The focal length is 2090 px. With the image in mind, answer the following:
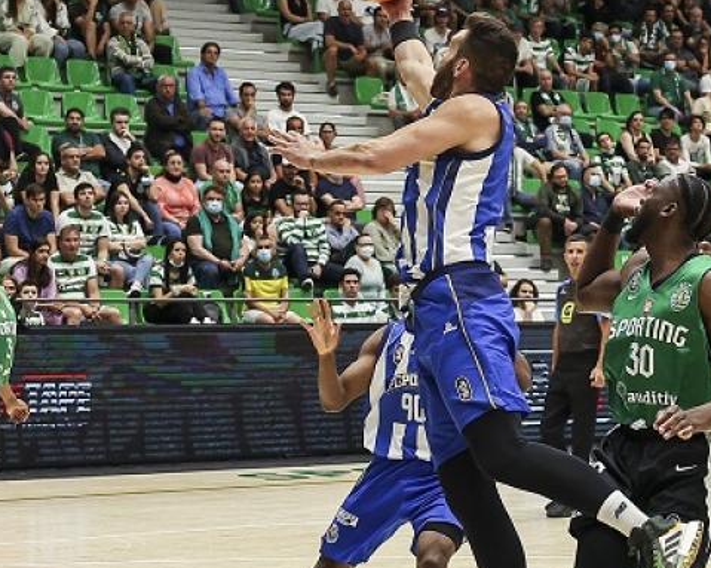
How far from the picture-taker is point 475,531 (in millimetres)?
6701

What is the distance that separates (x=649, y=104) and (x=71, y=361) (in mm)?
11388

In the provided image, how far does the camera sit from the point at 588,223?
21922 millimetres

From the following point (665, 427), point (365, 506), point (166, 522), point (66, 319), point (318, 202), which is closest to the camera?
point (665, 427)

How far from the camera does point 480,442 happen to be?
6.50 m

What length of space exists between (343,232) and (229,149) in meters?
1.52

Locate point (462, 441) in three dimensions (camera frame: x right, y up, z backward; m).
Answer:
(0.34, -0.51, -6.71)

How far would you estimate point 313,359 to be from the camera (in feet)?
59.6

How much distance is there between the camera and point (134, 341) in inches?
678

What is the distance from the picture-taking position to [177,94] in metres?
21.0

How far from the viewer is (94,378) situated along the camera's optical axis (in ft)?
56.0

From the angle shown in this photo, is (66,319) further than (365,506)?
Yes

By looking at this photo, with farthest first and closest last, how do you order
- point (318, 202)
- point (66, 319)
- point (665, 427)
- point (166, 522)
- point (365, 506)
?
point (318, 202) > point (66, 319) > point (166, 522) > point (365, 506) > point (665, 427)

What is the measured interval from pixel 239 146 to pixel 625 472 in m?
14.6

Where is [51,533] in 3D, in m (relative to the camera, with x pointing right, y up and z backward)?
(-1.98, -1.63, -13.67)

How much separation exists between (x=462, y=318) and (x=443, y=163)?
0.51 meters

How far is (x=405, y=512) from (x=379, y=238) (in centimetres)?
1182

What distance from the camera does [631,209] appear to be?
254 inches

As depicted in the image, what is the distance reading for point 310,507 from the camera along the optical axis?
1522cm

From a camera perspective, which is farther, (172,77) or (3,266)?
(172,77)

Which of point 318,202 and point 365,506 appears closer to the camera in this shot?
point 365,506

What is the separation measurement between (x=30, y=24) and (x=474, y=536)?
15160 mm

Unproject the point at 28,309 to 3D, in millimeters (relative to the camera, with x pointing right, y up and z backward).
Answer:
(-2584, -201, -16663)
